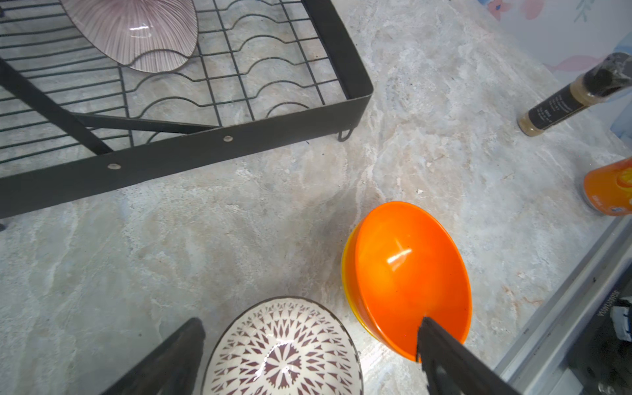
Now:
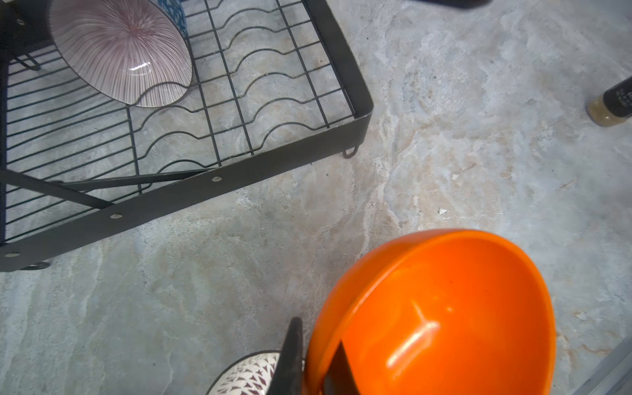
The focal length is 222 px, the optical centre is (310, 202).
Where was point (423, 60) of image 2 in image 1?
[402, 69]
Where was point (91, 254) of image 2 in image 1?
[63, 217]
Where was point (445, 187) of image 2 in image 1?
[422, 172]
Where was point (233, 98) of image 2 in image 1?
[236, 74]
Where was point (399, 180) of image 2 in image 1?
[384, 163]
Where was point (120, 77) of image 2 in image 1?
[114, 35]
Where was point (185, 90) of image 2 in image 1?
[185, 60]
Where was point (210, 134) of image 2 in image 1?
[213, 104]
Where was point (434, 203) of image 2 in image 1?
[413, 184]
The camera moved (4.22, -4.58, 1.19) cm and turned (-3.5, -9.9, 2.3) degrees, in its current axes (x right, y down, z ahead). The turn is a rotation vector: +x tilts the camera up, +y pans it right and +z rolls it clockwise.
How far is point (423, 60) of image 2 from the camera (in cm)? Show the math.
In image 1: (402, 69)
Lens distortion: small, but non-square pixels can throw off triangulation
Depth ≈ 29.5 cm
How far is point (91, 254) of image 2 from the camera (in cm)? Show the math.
In image 1: (63, 217)
Lens distortion: small
With the camera's turn undone = (63, 217) rotated by (3.5, 9.9, -2.3) degrees = (137, 210)
Shift in x = 137 − 91 = 46 px
Pixels from centre = 137 − 310 = -173 px
Depth = (focal length × move right − pixels from centre × move ahead) / shift = (222 × 4.22 − (-173) × 1.19) / 46 = (936.84 − (-205.87)) / 46 = 1142.71 / 46 = 24.8 cm
